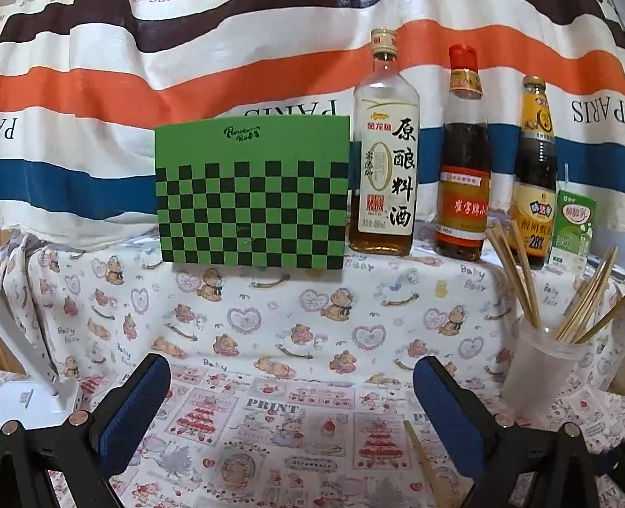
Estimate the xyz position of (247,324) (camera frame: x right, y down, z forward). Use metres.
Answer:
(-0.067, 0.073, 0.289)

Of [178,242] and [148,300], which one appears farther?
[148,300]

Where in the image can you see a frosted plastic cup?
(540, 363)

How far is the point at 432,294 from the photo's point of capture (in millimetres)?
276

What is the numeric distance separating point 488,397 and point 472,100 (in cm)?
34.3

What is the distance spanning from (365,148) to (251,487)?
31.8 cm

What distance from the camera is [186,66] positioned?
259mm

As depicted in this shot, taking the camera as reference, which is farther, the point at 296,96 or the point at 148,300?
the point at 296,96

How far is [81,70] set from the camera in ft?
0.66

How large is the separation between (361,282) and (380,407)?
135 mm

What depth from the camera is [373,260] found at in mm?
278

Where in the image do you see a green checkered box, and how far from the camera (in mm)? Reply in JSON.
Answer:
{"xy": [253, 199], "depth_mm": 234}

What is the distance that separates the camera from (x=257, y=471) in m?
0.18

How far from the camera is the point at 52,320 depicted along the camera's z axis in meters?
0.28

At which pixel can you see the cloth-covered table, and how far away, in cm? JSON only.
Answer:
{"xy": [291, 316], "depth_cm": 28.7}

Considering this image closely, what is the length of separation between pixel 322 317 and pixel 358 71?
31.1cm

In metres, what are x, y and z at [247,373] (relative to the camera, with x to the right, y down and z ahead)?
(-0.074, 0.138, 0.309)

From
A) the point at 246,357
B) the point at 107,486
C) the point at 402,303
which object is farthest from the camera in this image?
the point at 246,357

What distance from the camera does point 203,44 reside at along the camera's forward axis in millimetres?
246

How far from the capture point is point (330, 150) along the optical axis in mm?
220

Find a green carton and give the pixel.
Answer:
(573, 227)
